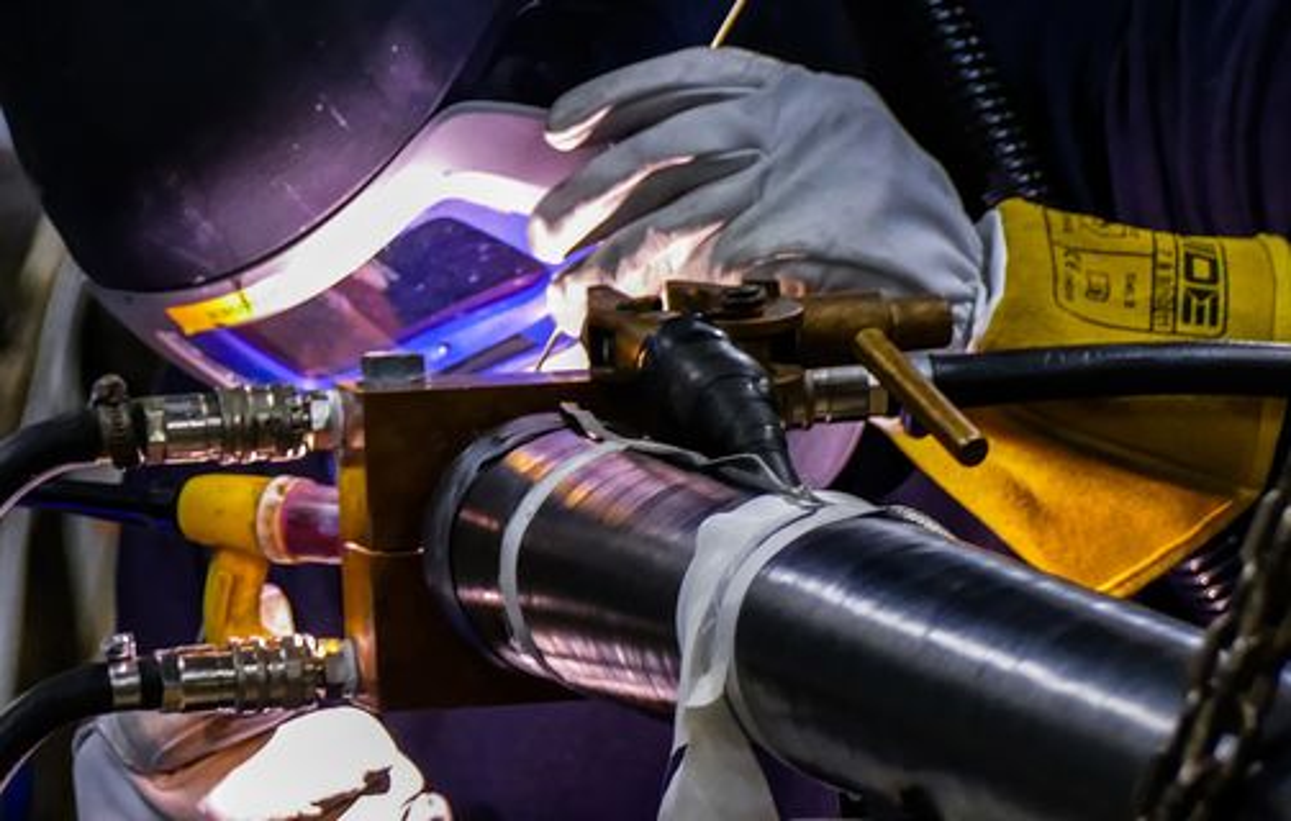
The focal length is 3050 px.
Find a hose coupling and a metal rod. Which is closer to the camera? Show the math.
Hose coupling: pixel (232, 676), depth ≈ 97.9 cm
Metal rod: pixel (920, 396), depth ≈ 87.9 cm
Compare the depths: 87.9 < 97.9
Closer to the camera: metal rod
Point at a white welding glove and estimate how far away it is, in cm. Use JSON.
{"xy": [750, 188], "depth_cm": 124.6}
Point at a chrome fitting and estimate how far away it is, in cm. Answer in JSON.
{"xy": [237, 424], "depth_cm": 98.1}
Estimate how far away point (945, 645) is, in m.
0.663
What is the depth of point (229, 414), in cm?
98.1
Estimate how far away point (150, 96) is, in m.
1.214
